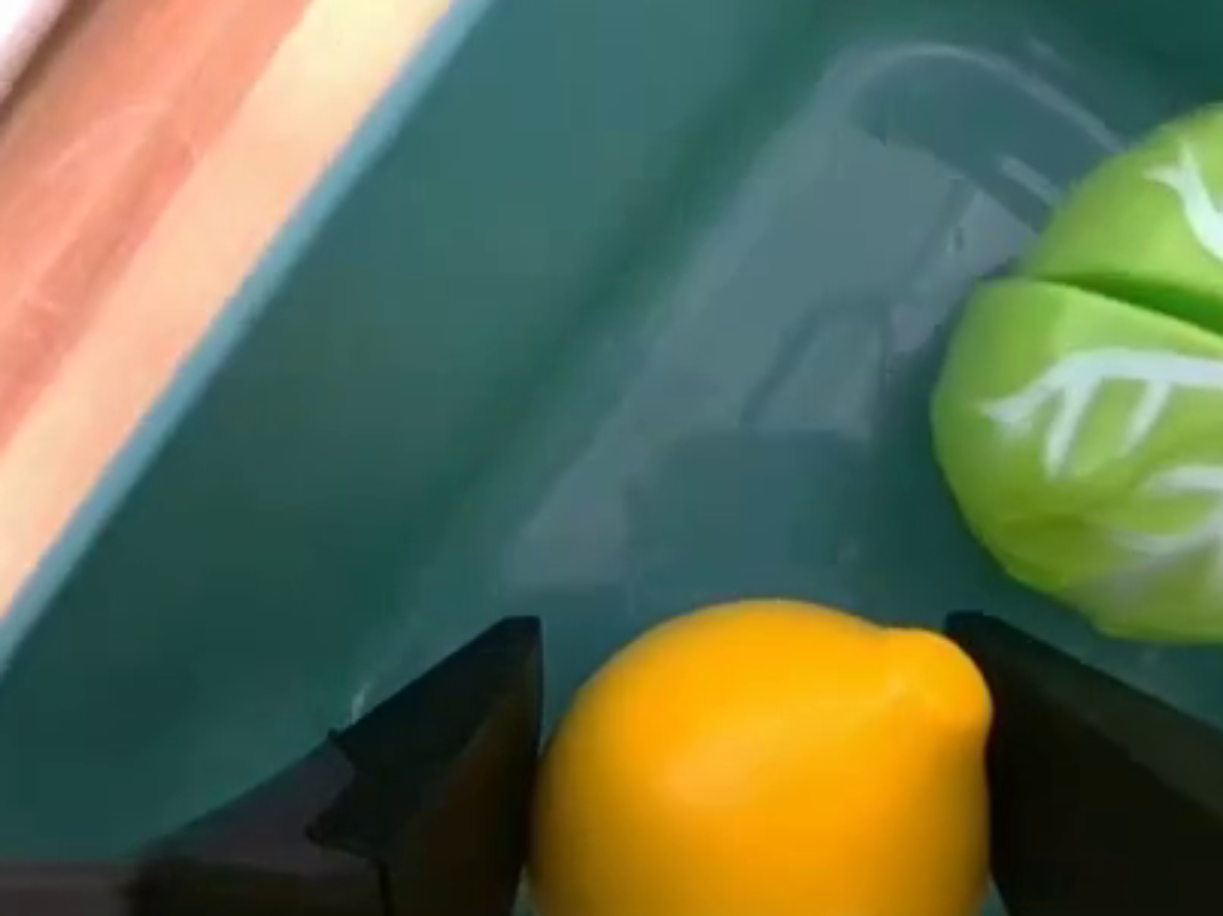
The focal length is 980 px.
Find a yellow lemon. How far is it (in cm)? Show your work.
Pixel: (760, 784)
Edge pixels: (535, 814), (984, 814)
Apparent size = 984 − 535 = 449 px
Actual size ≈ 3.9 cm
Depth = focal length × actual size / apparent size = 980 × 3.9 / 449 = 8.5 cm
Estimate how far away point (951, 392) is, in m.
0.092
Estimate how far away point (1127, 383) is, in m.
0.080
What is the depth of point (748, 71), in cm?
11.8
